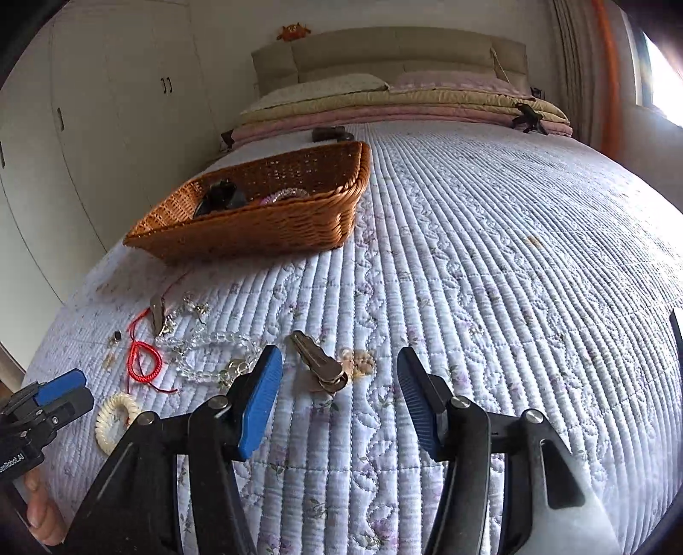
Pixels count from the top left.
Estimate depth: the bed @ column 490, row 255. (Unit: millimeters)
200mm.

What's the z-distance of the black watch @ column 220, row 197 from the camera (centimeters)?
28.7cm.

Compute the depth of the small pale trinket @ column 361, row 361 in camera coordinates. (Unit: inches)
5.9in.

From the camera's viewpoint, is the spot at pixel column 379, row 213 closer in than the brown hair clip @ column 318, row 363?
No.

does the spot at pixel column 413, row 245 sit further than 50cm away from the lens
No.

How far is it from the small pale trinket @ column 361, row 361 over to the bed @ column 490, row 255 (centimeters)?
14.6cm.

